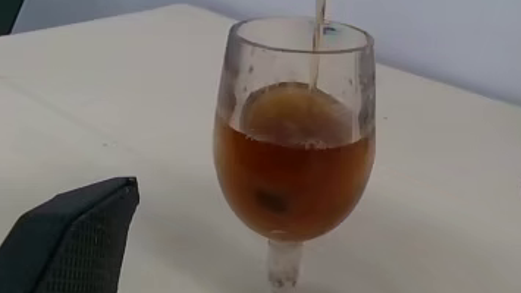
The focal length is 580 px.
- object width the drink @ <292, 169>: 6 centimeters
